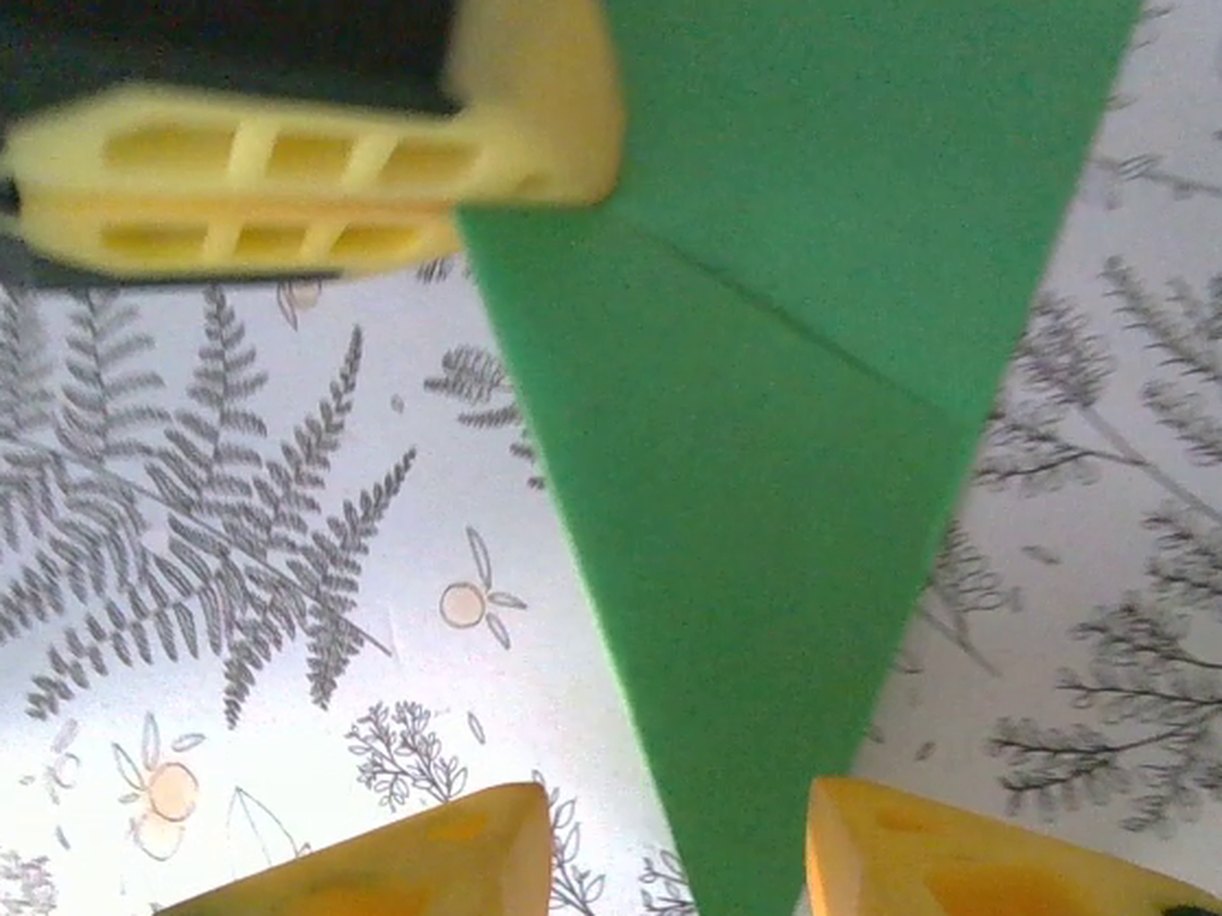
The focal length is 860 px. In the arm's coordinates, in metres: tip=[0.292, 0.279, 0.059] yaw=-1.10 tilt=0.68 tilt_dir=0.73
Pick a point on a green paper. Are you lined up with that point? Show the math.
Green paper: at (816, 256)
Where the gripper would land if lowered vertically: (723, 786)
Gap right in the picture ≈ 0.018 m
Gap up in the picture ≈ 0.079 m
Picture right, in the arm's axes = (cos(yaw), sin(yaw)) = (cos(-1.10), sin(-1.10)) = (0.454, -0.891)
Picture up, in the arm's axes = (-sin(yaw), cos(yaw)) = (0.891, 0.454)
Move = gap right × picture right + gap up × picture up = 0.018 × (0.454, -0.891) + 0.079 × (0.891, 0.454) = (0.079, 0.020) m
Goal = tip + move = (0.292, 0.279) + (0.079, 0.020) = (0.371, 0.299) m
Length of the move = √(0.079² + 0.020²) = 0.081 m
Lined up (within 0.02 m)? 0.081 ≥ 0.02, so no
